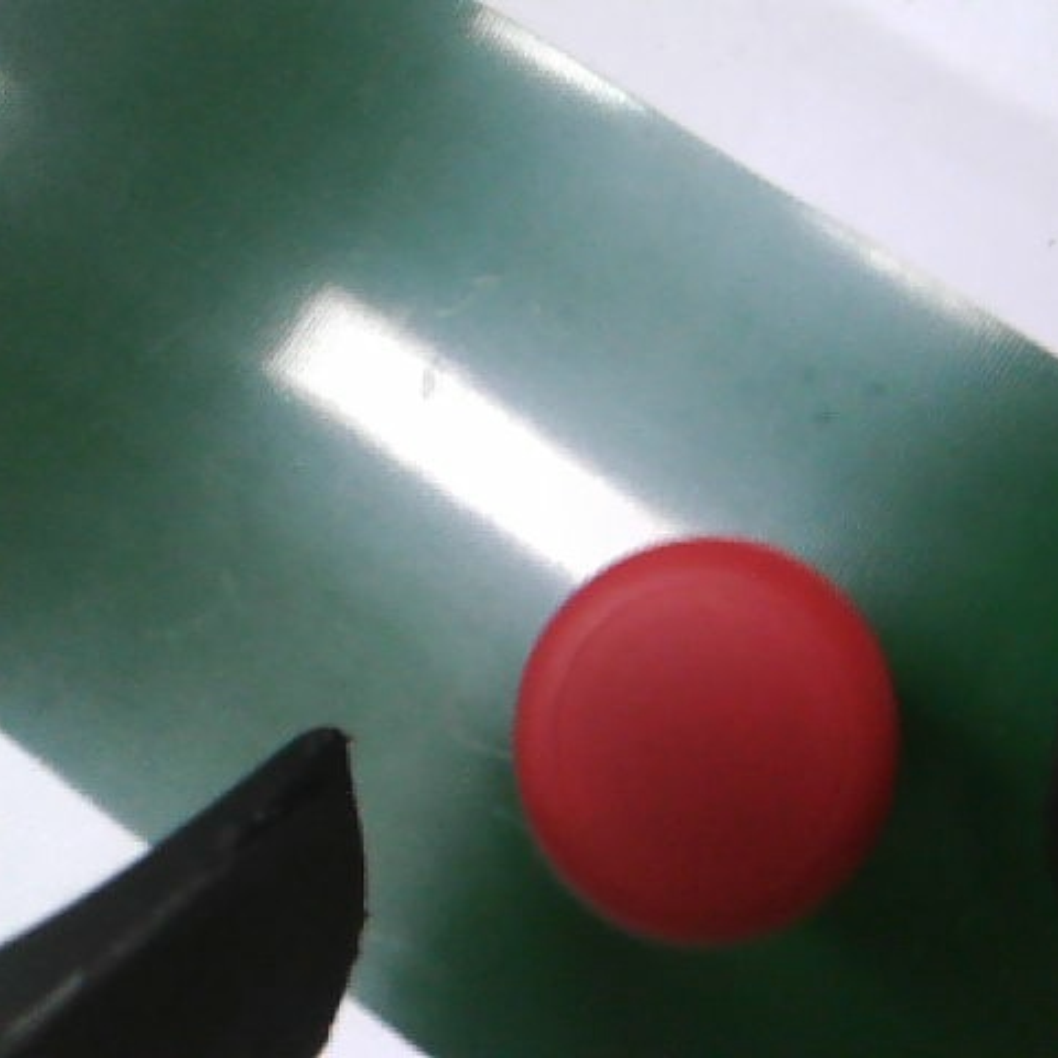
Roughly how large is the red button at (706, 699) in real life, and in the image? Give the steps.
Physical size ≈ 4.3 cm
Edges: (706, 541), (706, 942)
Apparent size = 942 − 541 = 401 px
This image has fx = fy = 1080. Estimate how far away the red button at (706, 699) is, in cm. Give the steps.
Distance from the camera = focal length × physical size ÷ apparent size = 1080 × 4.3 ÷ 401 = 11.6 cm
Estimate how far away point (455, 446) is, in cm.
18.5
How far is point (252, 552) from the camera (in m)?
0.184
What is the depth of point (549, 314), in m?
0.188
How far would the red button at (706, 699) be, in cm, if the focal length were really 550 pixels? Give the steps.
Distance from the camera = focal length × physical size ÷ apparent size = 550 × 4.3 ÷ 401 = 5.9 cm
